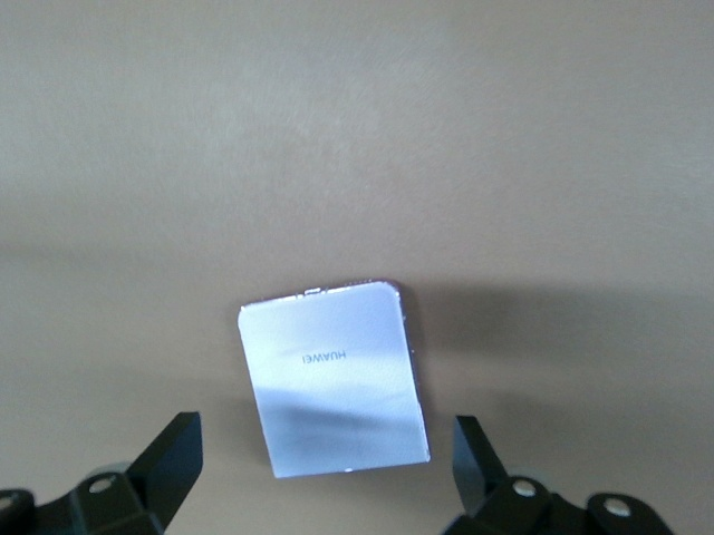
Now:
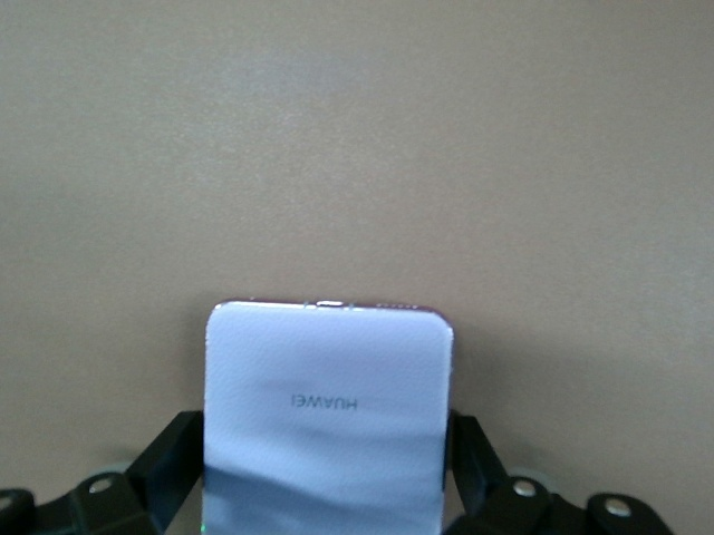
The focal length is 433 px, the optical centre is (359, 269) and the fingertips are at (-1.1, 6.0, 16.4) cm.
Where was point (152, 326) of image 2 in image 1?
[205, 330]
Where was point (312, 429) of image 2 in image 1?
[320, 375]
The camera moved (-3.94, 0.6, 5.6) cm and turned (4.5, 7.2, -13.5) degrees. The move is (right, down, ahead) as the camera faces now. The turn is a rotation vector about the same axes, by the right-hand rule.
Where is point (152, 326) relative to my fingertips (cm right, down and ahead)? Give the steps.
Same point in image 1: (205, 330)
Lens distortion: small
With the camera's turn undone = (205, 330) rotated by (-4.5, -7.2, 13.5) degrees = (124, 322)
Parallax in x = 124 - 152 = -28 px
Pixels from centre = 124 - 359 = -235 px
Depth = (focal length * move right - pixels from centre * move ahead) / parallax = (433 * (-3.94) - (-235) * 5.6) / (-28) = (-1706.02 - (-1316)) / (-28) = -390.02 / (-28) = 13.9 cm
Right of the camera = (x - centre x) * depth / focal length = (152 - 359) * 13.9 / 433 = -6.6 cm
Down from the camera = (y - centre y) * depth / focal length = (326 - 269) * 13.9 / 433 = 1.8 cm
From the fingertips = (right, down, depth) - fingertips = (-6.6, 1.8, 13.9) - (-1.1, 6.0, 16.4) = (-5.5, -4.2, -2.5) cm
Between the fingers? no
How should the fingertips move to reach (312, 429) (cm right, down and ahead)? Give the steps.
Same point in image 1: (320, 375)
Lens distortion: small
With the camera's turn undone = (320, 375) rotated by (-4.5, -7.2, 13.5) degrees = (234, 395)
Parallax in x = 234 - 312 = -78 px
Pixels from centre = 234 - 359 = -125 px
Depth = (focal length * move right - pixels from centre * move ahead) / parallax = (433 * (-3.94) - (-125) * 5.6) / (-78) = (-1706.02 - (-700)) / (-78) = -1006.02 / (-78) = 12.9 cm
Right of the camera = (x - centre x) * depth / focal length = (312 - 359) * 12.9 / 433 = -1.4 cm
Down from the camera = (y - centre y) * depth / focal length = (429 - 269) * 12.9 / 433 = 4.8 cm
From the fingertips = (right, down, depth) - fingertips = (-1.4, 4.8, 12.9) - (-1.1, 6.0, 16.4) = (-0.3, -1.2, -3.5) cm
Between the fingers? maybe
